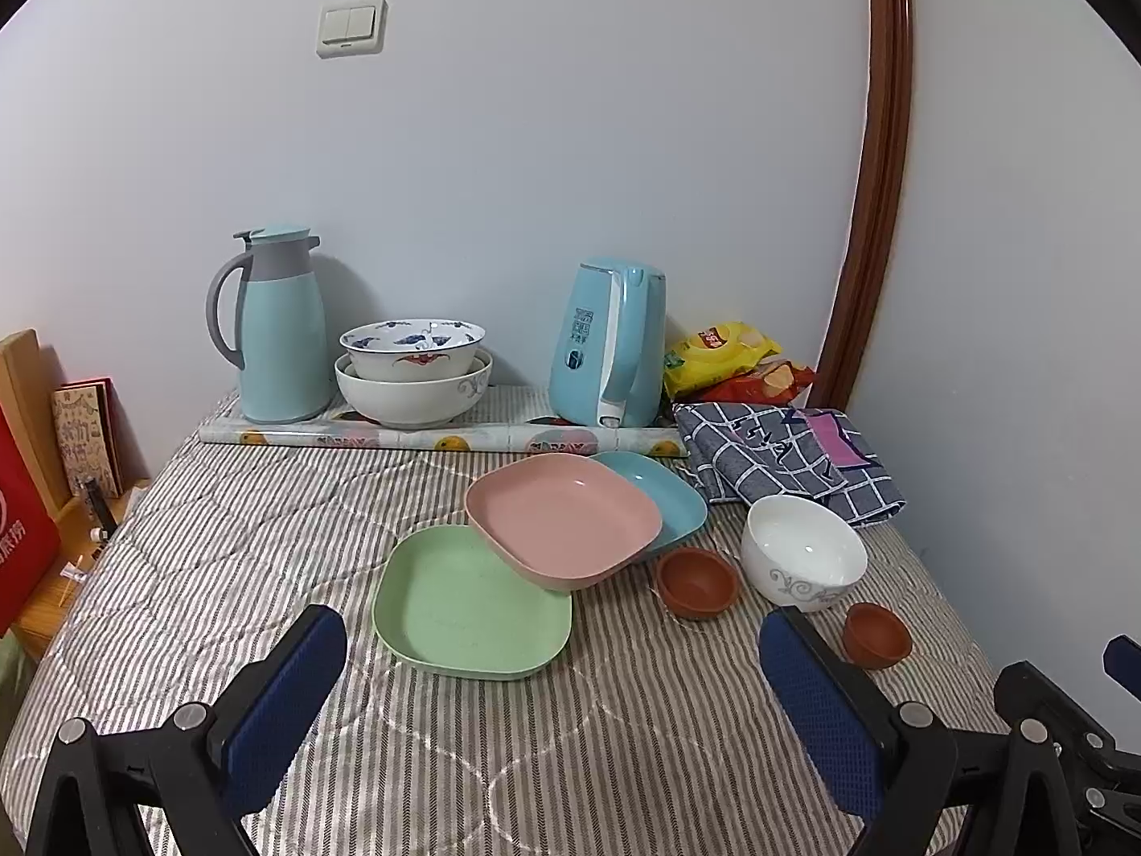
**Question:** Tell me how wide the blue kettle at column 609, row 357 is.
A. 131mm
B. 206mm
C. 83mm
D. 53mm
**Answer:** A.

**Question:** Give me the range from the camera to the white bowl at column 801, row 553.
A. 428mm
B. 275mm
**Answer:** A.

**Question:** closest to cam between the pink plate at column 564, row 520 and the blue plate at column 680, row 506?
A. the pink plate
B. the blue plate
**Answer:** A.

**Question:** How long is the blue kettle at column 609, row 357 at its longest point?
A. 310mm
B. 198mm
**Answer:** B.

